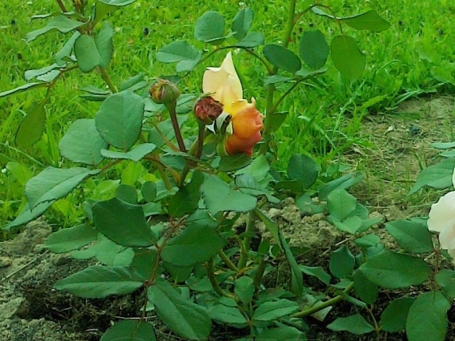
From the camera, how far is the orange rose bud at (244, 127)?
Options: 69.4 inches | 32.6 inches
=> 32.6 inches
